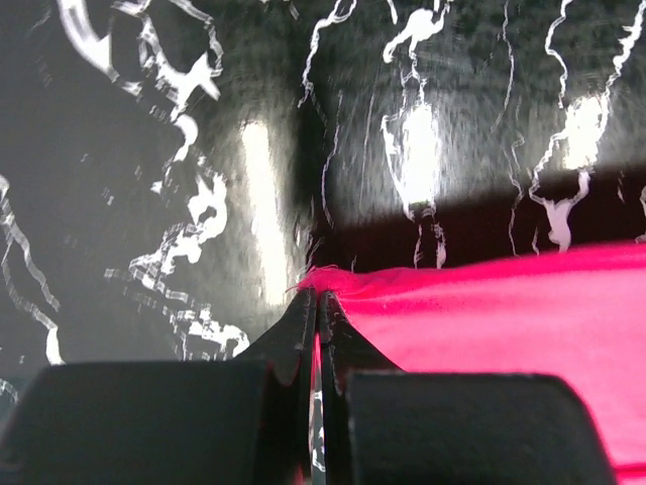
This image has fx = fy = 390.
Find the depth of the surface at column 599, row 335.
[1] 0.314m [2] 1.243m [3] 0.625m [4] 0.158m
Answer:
[4] 0.158m
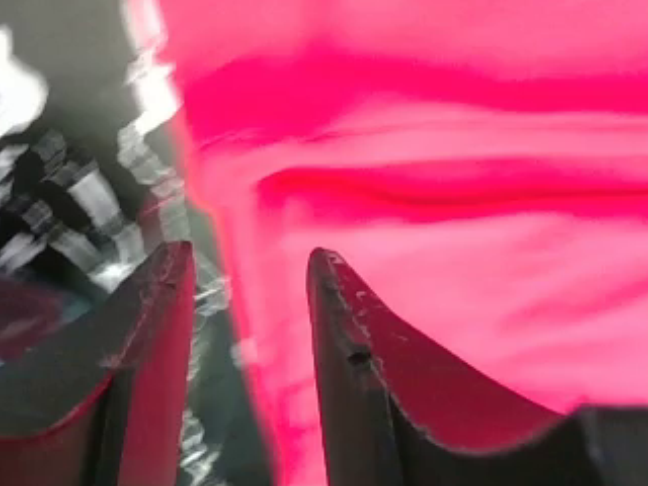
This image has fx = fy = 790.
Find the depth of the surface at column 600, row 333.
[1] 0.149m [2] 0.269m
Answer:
[2] 0.269m
